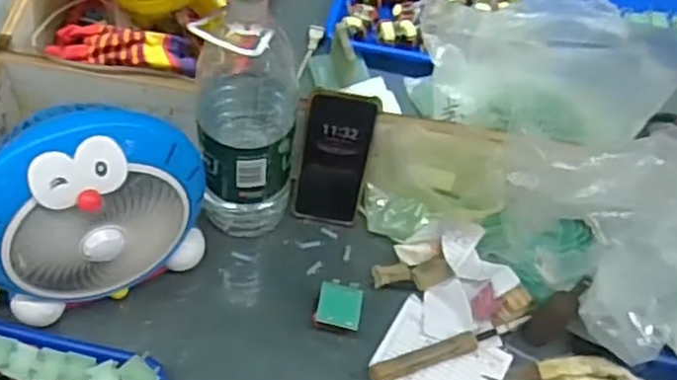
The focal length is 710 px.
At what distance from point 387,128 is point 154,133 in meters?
0.258

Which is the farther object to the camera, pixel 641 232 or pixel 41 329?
pixel 41 329

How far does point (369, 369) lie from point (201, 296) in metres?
0.214

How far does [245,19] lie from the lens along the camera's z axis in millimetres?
616

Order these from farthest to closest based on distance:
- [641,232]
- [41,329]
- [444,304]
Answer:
[444,304]
[41,329]
[641,232]

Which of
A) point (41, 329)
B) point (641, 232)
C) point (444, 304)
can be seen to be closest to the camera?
point (641, 232)

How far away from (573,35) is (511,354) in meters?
0.355

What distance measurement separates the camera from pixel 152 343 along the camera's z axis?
29.82 inches

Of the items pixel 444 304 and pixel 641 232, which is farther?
pixel 444 304

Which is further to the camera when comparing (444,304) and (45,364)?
(444,304)

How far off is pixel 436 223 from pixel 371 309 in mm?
126

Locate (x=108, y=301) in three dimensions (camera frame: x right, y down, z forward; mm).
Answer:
(-262, 127, 773)

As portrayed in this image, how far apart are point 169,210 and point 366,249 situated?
288mm

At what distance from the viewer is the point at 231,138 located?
756 mm

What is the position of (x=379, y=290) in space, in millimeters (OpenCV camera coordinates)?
(44, 117, 817)

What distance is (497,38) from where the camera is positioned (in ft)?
2.753

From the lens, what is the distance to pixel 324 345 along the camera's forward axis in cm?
78.5

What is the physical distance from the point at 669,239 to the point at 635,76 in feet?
0.876

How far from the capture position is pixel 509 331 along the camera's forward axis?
2.638 feet

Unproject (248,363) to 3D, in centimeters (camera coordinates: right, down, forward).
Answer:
(-10.0, 19.1, 75.9)

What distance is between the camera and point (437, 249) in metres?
0.828

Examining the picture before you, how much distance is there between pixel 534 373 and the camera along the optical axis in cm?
79.9

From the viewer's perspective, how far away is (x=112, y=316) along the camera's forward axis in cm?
76.4
